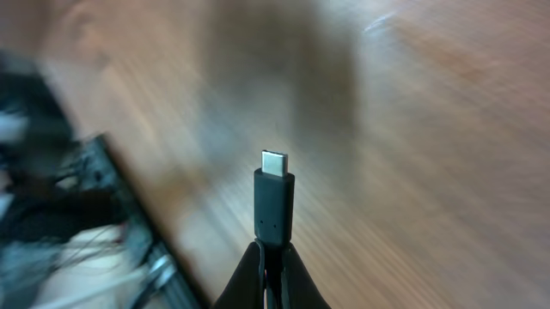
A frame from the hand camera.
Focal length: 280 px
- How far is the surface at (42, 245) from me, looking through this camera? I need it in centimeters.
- 32.5 cm
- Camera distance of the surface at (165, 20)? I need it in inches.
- 15.2 in
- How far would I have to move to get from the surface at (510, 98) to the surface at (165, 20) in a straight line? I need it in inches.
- 15.6 in
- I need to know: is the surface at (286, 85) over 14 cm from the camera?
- Yes
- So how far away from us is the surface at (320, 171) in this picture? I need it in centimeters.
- 25.4 cm
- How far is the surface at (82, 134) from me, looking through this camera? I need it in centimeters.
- 55.1 cm
